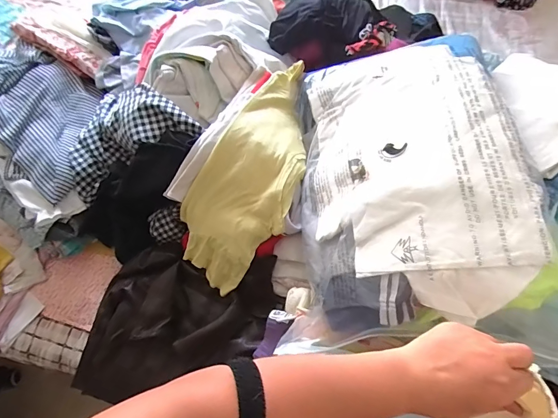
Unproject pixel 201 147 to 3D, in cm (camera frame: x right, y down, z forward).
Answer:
(-14.4, -11.4, 67.6)

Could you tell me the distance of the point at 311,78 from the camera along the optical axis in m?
0.78

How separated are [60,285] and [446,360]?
789 millimetres

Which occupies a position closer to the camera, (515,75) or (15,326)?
(515,75)

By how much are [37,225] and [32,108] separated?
0.28 metres

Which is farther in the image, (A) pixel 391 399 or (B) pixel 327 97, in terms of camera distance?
(B) pixel 327 97

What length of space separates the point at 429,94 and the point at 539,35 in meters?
0.79

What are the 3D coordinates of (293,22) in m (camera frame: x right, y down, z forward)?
(0.030, -0.405, 0.795)

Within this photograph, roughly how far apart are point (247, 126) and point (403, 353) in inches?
19.96

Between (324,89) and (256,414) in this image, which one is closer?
(256,414)

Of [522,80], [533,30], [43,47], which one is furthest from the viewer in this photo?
[533,30]

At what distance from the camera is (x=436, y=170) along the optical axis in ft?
1.71

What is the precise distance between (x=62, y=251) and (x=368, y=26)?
799mm

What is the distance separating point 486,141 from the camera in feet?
1.72

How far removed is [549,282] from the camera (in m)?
0.46

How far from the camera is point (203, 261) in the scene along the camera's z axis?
0.73m

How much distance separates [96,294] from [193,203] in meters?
0.32

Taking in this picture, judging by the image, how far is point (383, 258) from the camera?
51.7 cm

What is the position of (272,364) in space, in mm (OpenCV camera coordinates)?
(-5, 127, 299)

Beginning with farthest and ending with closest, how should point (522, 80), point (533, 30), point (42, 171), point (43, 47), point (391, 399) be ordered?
point (533, 30)
point (43, 47)
point (42, 171)
point (522, 80)
point (391, 399)

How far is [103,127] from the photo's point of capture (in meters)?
0.77

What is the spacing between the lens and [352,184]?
613 millimetres

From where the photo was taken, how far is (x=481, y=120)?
21.47 inches
